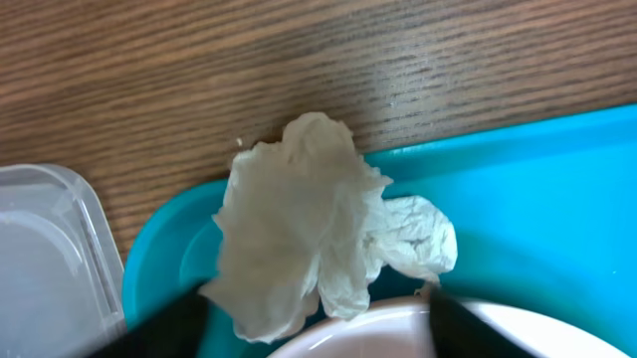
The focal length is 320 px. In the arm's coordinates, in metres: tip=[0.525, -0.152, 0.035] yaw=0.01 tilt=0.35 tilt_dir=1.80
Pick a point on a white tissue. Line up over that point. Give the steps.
White tissue: pixel (315, 233)
Where the gripper would land: (320, 274)
Offset right in the picture ≈ -0.002 m
Offset up in the picture ≈ 0.015 m
Picture right, in the arm's axes = (cos(yaw), sin(yaw)) = (cos(0.01), sin(0.01)) = (1.000, 0.010)
Picture up, in the arm's axes = (-sin(yaw), cos(yaw)) = (-0.010, 1.000)
Move = offset right × picture right + offset up × picture up = -0.002 × (1.000, 0.010) + 0.015 × (-0.010, 1.000) = (-0.002, 0.015) m
Target = tip + move = (0.525, -0.152) + (-0.002, 0.015) = (0.523, -0.137) m
Distance to move = √((-0.002)² + 0.015²) = 0.015 m
Already lined up (within 0.02 m)? 0.015 < 0.02, so yes
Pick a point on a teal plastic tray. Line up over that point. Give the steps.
Teal plastic tray: pixel (530, 184)
Where the gripper would land: (320, 274)
Offset right in the picture ≈ 0.078 m
Offset up in the picture ≈ 0.030 m
Picture right, in the arm's axes = (cos(yaw), sin(yaw)) = (cos(0.01), sin(0.01)) = (1.000, 0.010)
Picture up, in the arm's axes = (-sin(yaw), cos(yaw)) = (-0.010, 1.000)
Move = offset right × picture right + offset up × picture up = 0.078 × (1.000, 0.010) + 0.030 × (-0.010, 1.000) = (0.078, 0.031) m
Target = tip + move = (0.525, -0.152) + (0.078, 0.031) = (0.603, -0.121) m
Distance to move = √(0.078² + 0.031²) = 0.084 m
Already lined up (within 0.02 m)? 0.084 ≥ 0.02, so no
